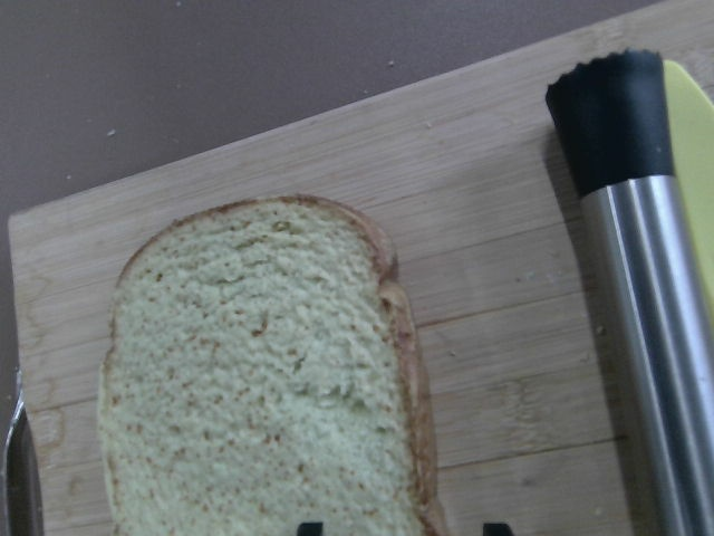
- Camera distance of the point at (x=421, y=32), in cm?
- 20.6cm
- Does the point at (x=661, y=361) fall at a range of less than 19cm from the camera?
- Yes
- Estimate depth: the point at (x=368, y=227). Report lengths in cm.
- 16.6cm
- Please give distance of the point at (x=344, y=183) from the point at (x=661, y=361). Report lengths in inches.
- 4.5in
